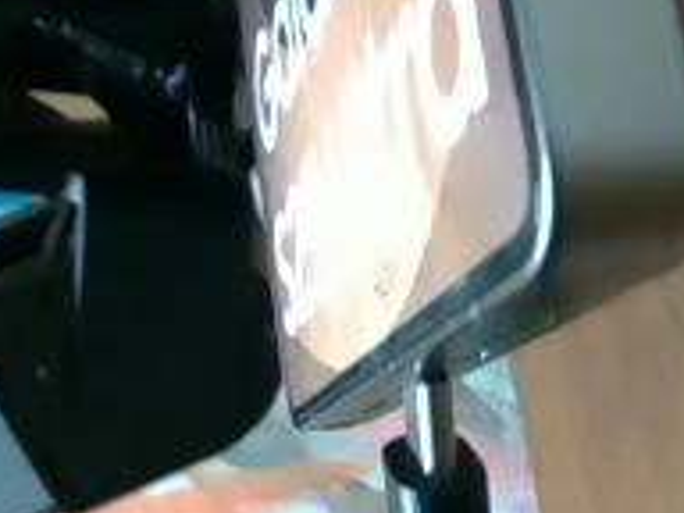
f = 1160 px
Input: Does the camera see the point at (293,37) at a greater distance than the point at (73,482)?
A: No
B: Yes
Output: A
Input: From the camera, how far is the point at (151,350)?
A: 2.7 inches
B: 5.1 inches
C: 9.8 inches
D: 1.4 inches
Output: C
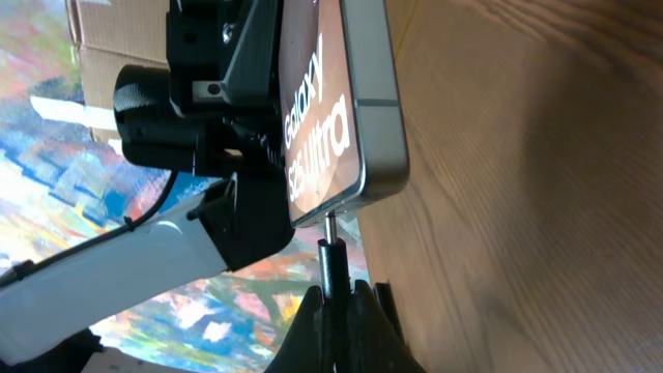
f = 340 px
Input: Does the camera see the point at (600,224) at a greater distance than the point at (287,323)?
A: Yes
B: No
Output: B
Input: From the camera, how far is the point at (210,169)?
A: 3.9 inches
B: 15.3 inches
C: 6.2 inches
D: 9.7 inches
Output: D
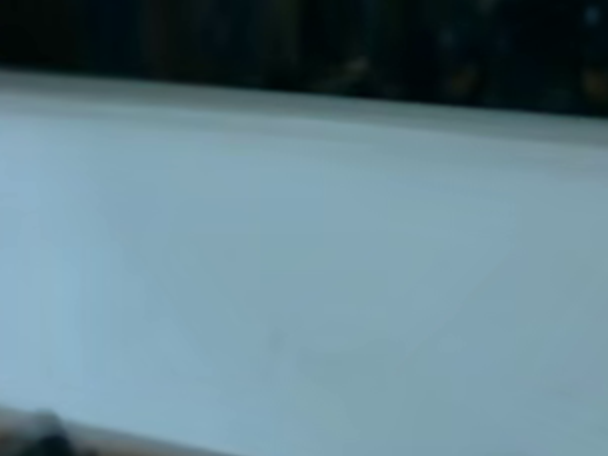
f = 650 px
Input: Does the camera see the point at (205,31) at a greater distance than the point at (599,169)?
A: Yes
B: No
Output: A
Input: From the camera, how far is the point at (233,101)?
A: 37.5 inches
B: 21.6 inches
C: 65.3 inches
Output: B
